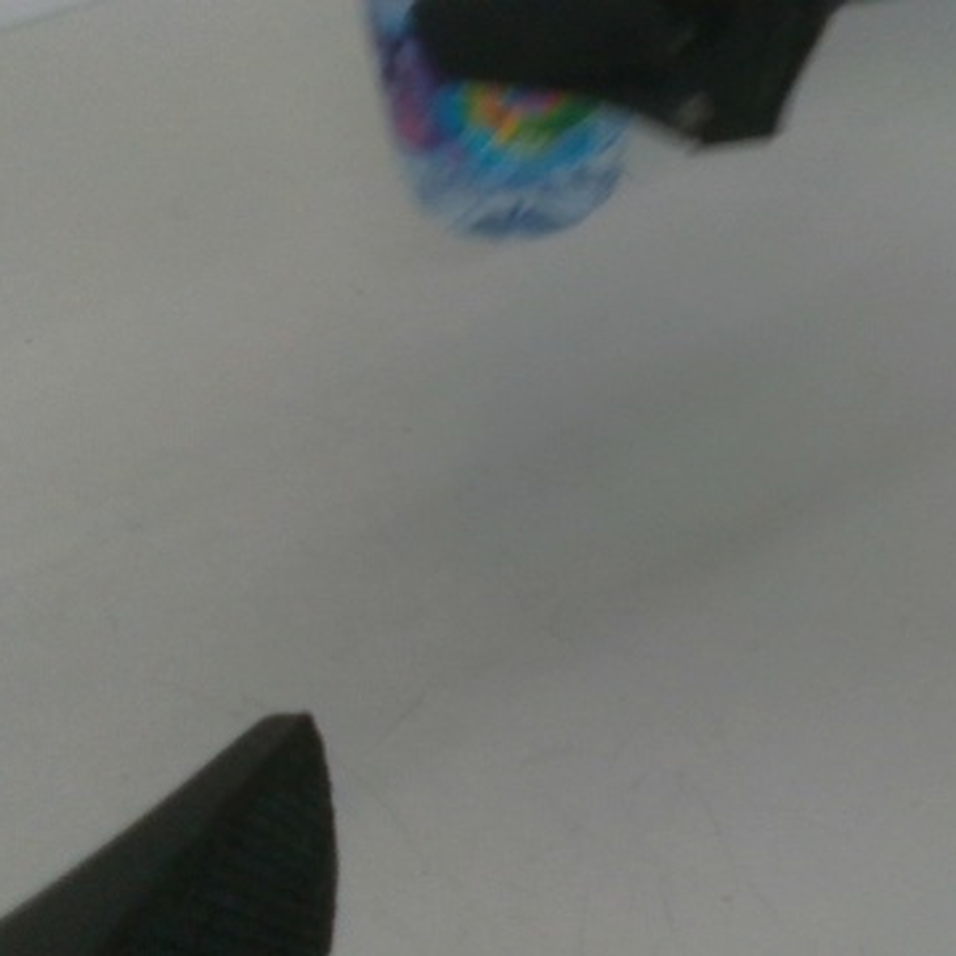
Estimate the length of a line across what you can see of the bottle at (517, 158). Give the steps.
Actual size ≈ 6.4 cm
Opposite edges: (382, 87), (600, 203)
Size in pixels = √((600 - 382)² + (203 - 87)²) = 247 px
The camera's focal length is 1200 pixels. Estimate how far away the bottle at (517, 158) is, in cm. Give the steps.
Distance from the camera = focal length · actual size / size in pixels = 1200 · 6.4 / 247 = 31.1 cm
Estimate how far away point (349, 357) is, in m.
0.423
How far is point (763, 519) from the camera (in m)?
0.380
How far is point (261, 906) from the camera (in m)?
0.098
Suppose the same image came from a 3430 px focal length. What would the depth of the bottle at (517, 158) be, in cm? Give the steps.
Distance from the camera = focal length · actual size / size in pixels = 3430 · 6.4 / 247 = 88.9 cm
